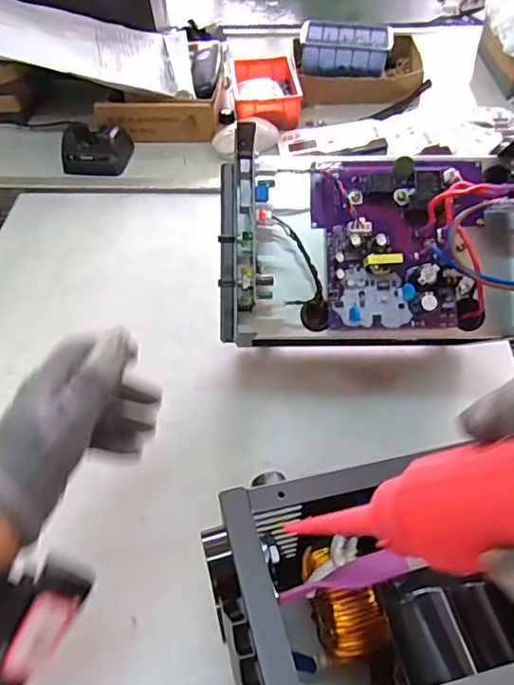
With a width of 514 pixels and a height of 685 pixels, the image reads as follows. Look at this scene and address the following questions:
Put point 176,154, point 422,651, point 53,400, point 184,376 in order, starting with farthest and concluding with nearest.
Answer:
point 176,154, point 184,376, point 53,400, point 422,651

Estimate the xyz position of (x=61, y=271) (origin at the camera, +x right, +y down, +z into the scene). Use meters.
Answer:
(-0.228, -0.082, 0.623)

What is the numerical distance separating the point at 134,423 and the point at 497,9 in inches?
36.81

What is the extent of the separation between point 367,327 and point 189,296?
24.8cm

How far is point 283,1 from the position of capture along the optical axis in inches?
44.93

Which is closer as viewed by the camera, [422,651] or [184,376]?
[422,651]

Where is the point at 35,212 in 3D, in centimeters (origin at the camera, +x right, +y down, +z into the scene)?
(-28.5, -16.6, 68.9)

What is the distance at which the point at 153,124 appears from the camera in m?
0.79

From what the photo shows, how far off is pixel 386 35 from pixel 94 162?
517 millimetres

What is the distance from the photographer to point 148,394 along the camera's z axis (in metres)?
0.38

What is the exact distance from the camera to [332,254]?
41.6cm

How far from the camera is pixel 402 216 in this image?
0.42m

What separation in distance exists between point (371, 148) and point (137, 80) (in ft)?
1.18

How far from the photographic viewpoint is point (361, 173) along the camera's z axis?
416 mm

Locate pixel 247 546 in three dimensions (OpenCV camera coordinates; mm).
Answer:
(-5, 103, 271)

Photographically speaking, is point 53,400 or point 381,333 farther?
point 381,333

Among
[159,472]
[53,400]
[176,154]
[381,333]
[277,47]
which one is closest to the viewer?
[53,400]

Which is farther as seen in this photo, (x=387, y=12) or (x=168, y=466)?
(x=387, y=12)

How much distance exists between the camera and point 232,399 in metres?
0.51

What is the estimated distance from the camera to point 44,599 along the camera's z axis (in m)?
0.29

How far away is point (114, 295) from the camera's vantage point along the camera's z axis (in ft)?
1.97

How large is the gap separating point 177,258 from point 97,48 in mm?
405

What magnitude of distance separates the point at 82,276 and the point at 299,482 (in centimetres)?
42.3
